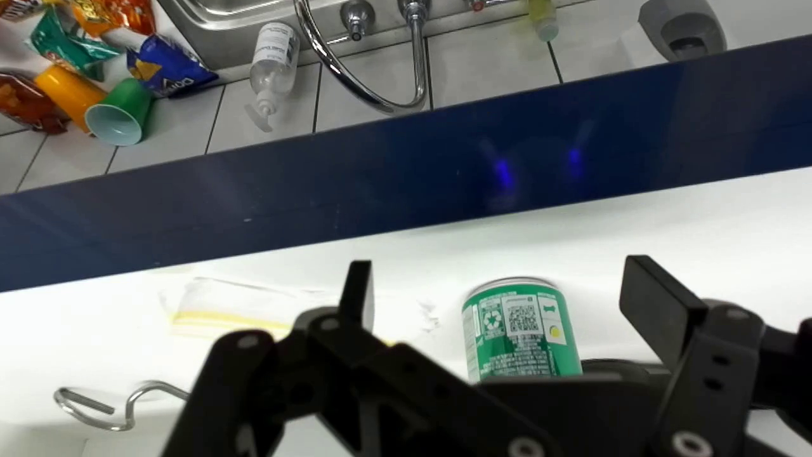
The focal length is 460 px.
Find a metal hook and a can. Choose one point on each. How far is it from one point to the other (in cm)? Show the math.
Metal hook: at (66, 395), depth ~ 37.9 cm
Can: at (517, 327), depth ~ 22.7 cm
Offset across the image ~ 34.6 cm
Depth offset = 37.9 - 22.7 = 15.2 cm
Distance = sqrt(offset across the image**2 + depth offset**2) = sqrt(34.6**2 + 15.2**2) = 37.8 cm
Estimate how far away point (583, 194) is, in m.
0.19
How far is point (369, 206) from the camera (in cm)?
21.5
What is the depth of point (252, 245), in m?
0.22
